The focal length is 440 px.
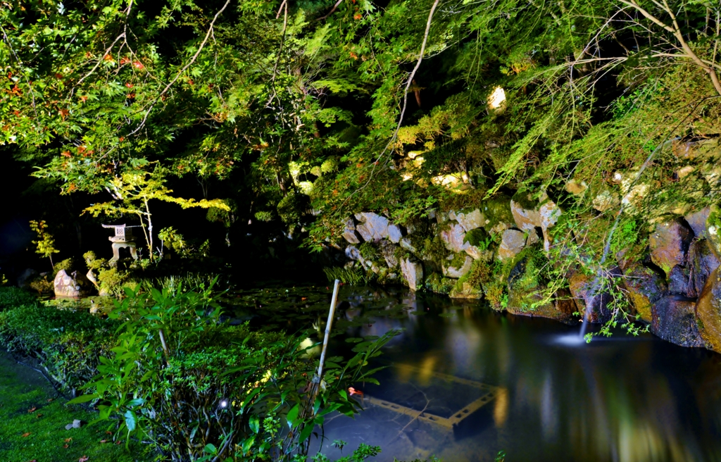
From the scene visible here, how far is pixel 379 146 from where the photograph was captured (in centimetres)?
427

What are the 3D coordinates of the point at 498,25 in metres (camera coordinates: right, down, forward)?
(1.56, -2.32, 5.00)

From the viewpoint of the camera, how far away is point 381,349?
24.5 ft

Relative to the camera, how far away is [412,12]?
4.21m

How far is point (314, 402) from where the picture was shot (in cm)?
200

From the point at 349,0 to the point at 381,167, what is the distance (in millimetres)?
1293

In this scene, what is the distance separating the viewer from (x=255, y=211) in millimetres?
15492

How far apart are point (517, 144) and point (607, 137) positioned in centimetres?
94

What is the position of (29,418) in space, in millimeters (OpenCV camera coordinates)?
(-3105, 1762, 4172)

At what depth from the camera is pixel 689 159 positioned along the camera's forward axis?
5867mm

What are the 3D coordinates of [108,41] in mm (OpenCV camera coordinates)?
(-1817, -1370, 3207)

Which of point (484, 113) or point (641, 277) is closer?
point (641, 277)

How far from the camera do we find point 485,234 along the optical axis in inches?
399

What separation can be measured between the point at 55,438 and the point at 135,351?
7.40 feet

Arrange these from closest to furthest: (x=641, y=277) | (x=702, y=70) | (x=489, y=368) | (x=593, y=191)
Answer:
1. (x=702, y=70)
2. (x=593, y=191)
3. (x=489, y=368)
4. (x=641, y=277)

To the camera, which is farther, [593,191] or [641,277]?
[641,277]

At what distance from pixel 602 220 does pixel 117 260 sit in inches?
454

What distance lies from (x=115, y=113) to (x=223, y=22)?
22.9 ft

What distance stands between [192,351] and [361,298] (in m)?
8.07

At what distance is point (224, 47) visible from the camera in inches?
162

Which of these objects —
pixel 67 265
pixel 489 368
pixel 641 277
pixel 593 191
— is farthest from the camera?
pixel 67 265

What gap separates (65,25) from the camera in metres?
2.59

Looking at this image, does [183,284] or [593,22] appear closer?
[593,22]
